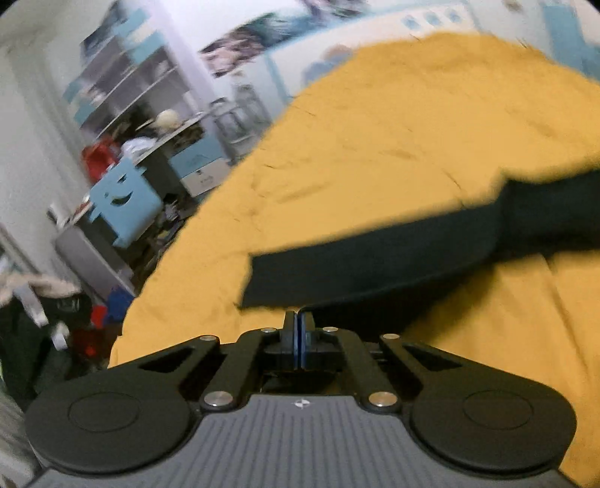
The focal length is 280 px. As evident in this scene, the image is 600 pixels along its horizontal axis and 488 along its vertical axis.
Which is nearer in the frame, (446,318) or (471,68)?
(446,318)

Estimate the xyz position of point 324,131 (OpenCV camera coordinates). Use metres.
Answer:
(0.069, -0.337, 0.753)

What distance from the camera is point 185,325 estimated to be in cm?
33.7

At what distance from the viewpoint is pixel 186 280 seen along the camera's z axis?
409 mm

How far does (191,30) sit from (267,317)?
7.333ft

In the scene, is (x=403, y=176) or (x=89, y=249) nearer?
(x=403, y=176)

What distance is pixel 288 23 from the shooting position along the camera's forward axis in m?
1.462

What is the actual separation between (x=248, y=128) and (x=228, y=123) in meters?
0.142

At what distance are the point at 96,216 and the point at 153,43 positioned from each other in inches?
48.99

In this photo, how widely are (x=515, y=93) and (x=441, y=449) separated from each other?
0.960 metres

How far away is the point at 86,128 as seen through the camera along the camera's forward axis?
5.948 feet

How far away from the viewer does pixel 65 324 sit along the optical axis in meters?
1.191

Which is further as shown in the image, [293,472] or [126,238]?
[126,238]

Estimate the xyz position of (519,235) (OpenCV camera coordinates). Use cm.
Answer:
(23.0, -1.5, 22.7)

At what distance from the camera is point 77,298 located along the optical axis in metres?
1.315

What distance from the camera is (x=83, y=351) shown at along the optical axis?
137.9 cm

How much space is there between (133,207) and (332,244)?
153.1 centimetres

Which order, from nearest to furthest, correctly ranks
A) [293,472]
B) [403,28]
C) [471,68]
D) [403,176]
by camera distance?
[293,472] < [403,176] < [471,68] < [403,28]

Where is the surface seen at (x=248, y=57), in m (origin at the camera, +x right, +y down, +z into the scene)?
(-0.379, -1.393, 1.655)

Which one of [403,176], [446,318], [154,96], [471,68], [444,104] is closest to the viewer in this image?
[446,318]

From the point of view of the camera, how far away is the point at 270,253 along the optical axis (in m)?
0.405

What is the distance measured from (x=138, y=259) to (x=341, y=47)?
7.118 ft

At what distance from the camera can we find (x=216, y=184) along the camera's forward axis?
1.911 metres
